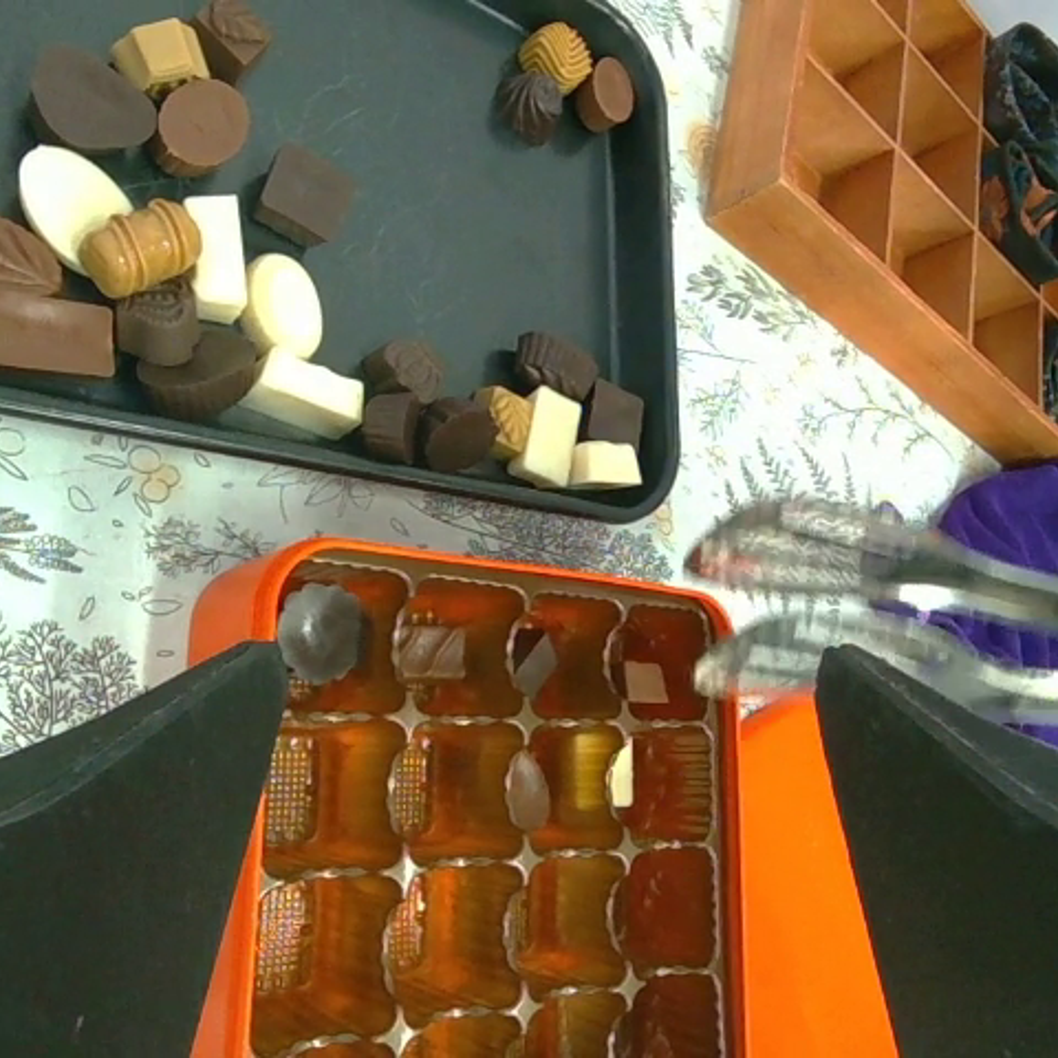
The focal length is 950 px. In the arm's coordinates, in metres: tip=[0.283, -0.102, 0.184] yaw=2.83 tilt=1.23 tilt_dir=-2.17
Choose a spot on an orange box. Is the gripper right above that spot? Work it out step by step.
Orange box: pixel (796, 970)
Spot straight below the gripper: (187, 716)
Gap right in the image ≈ 0.277 m
Gap up in the image ≈ -0.101 m
Image right, in the arm's axes = (cos(yaw), sin(yaw)) = (cos(2.83), sin(2.83)) = (-0.952, 0.307)
Image up, in the arm's axes = (-sin(yaw), cos(yaw)) = (-0.307, -0.952)
Move = gap right × image right + gap up × image up = 0.277 × (-0.952, 0.307) + (-0.101) × (-0.307, -0.952) = (-0.233, 0.181) m
New position = tip + move = (0.283, -0.102) + (-0.233, 0.181) = (0.050, 0.079) m
Length of the move = √((-0.233)² + 0.181²) = 0.295 m
Lined up (within 0.02 m)? 0.295 ≥ 0.02, so no
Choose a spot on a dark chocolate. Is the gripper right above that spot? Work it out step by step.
Dark chocolate: pixel (89, 111)
Spot straight below the gripper: (187, 716)
Gap right in the image ≈ -0.052 m
Gap up in the image ≈ 0.172 m
Image right, in the arm's axes = (cos(yaw), sin(yaw)) = (cos(2.83), sin(2.83)) = (-0.952, 0.307)
Image up, in the arm's axes = (-sin(yaw), cos(yaw)) = (-0.307, -0.952)
Move = gap right × image right + gap up × image up = -0.052 × (-0.952, 0.307) + 0.172 × (-0.307, -0.952) = (-0.003, -0.180) m
New position = tip + move = (0.283, -0.102) + (-0.003, -0.180) = (0.280, -0.282) m
Length of the move = √((-0.003)² + (-0.180)²) = 0.180 m
Lined up (within 0.02 m)? 0.180 ≥ 0.02, so no
